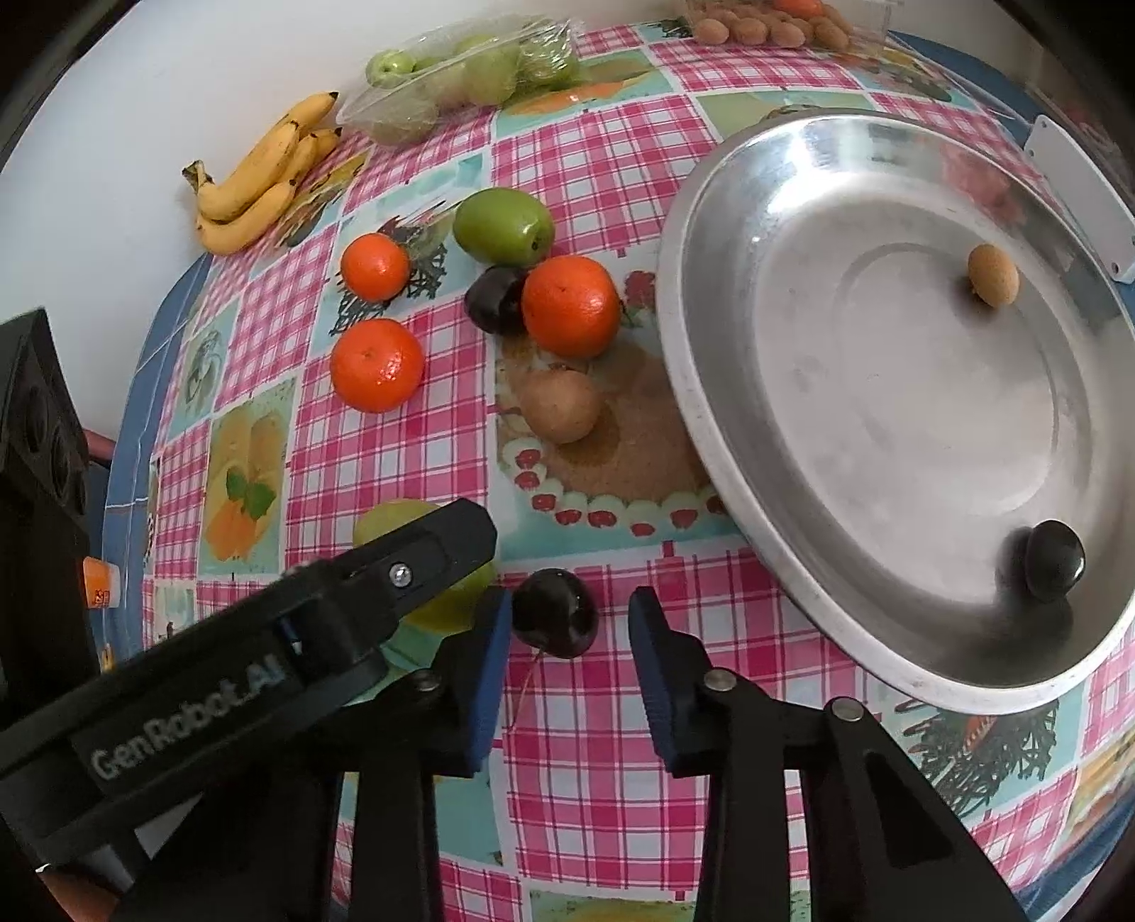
farther from viewpoint the dark cherry seen at x=553, y=606 vs the glossy dark plum seen at x=494, y=296 = The glossy dark plum.
the small brown fruit seen at x=561, y=405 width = 0.027 metres.
the small brown fruit seen at x=561, y=405 z distance from camera = 0.130 metres.
